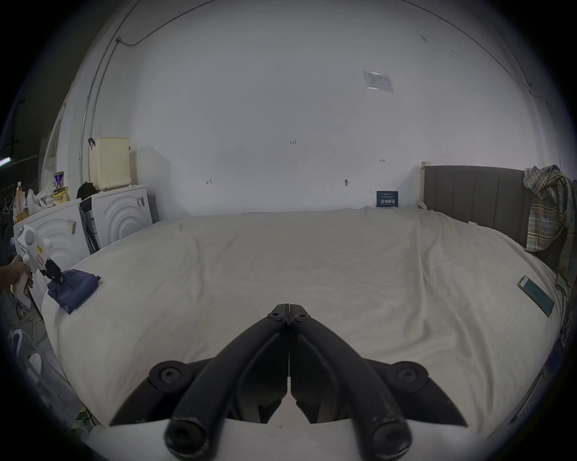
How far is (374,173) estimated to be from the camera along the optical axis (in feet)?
3.400

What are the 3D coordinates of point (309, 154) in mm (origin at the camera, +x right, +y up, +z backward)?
(144, 505, -1049)

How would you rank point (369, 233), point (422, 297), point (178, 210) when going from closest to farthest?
point (422, 297) → point (369, 233) → point (178, 210)

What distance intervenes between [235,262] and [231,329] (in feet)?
0.752

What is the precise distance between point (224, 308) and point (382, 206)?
1.174 metres

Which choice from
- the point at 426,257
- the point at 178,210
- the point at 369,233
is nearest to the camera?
the point at 426,257

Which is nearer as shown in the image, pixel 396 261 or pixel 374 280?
pixel 374 280

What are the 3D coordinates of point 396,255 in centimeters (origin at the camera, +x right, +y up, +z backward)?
(29.1, -6.8, -39.7)

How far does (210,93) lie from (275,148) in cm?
73.6

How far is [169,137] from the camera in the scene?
1081 millimetres

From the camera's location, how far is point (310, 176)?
1090 millimetres

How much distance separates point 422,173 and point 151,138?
2.267m

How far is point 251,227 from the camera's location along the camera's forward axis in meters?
0.756

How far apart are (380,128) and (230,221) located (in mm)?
1158

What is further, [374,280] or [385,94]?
[385,94]

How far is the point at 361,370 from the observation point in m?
0.043

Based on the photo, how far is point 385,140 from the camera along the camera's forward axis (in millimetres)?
958

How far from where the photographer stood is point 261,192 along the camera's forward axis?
3.780 feet

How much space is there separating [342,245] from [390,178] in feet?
2.854

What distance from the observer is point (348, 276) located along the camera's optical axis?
349mm

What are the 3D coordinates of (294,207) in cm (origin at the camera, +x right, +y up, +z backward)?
(4.4, 15.8, -115.9)

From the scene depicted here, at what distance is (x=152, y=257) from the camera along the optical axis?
0.481 meters

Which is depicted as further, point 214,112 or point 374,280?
point 214,112
